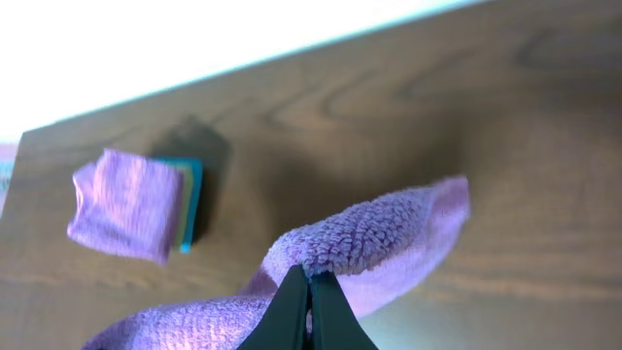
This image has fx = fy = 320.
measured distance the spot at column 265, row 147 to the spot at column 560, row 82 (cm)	36.3
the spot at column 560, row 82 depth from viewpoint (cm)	33.2
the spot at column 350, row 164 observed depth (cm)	40.8
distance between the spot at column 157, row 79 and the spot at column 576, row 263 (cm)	68.6
